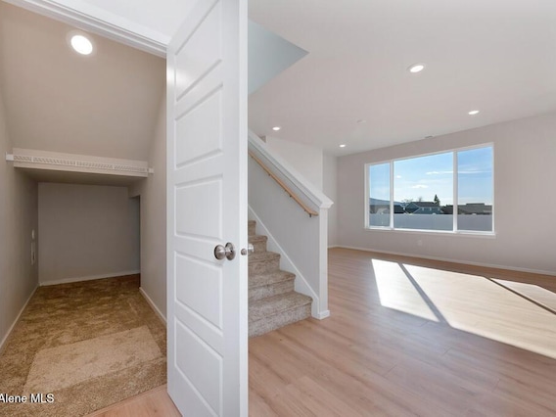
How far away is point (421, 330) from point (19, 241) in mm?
4290

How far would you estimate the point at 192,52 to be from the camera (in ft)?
4.20

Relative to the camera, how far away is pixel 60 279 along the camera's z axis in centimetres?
398

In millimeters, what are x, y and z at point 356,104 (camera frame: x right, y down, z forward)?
(1170, -1572, 3832)

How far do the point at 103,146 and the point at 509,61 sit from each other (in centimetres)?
459

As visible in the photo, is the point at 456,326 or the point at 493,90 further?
the point at 493,90

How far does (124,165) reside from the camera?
3033 millimetres

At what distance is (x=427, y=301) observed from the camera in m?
3.06

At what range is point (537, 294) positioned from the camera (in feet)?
11.1

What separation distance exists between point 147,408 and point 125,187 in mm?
4226

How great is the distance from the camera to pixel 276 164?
3.10m

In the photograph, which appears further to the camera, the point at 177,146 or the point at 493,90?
the point at 493,90

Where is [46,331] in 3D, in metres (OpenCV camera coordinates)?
(-2.24, 1.19, 2.27)

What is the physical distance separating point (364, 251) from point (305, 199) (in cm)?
459

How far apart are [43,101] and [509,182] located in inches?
268

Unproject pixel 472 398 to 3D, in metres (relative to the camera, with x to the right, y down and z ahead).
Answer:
(1.13, 1.12, 1.53)

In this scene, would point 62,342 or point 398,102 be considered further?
point 398,102

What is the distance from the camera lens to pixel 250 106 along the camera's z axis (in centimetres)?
382

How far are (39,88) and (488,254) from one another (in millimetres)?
6975

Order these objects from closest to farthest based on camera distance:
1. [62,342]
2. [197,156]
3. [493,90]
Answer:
[197,156] → [62,342] → [493,90]

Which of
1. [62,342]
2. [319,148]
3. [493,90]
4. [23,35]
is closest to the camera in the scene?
[23,35]

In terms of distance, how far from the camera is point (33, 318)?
2554 millimetres

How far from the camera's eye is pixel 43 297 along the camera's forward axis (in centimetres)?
327
